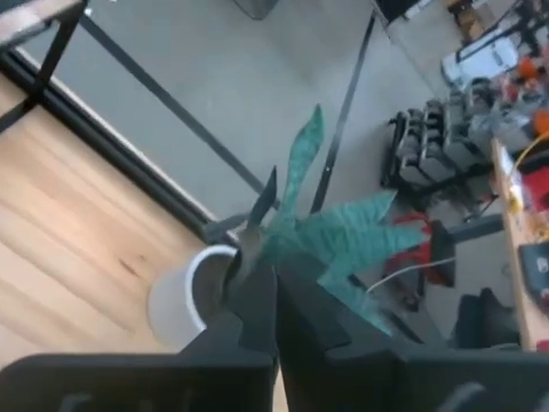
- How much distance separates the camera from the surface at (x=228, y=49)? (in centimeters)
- 203.5 cm
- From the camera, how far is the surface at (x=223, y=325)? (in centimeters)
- 6.6 cm
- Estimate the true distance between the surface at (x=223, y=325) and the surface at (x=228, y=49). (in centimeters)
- 217.3 cm
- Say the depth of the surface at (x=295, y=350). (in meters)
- 0.076 m
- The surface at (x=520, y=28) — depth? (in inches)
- 161.3 in
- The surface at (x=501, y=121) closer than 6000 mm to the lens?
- yes
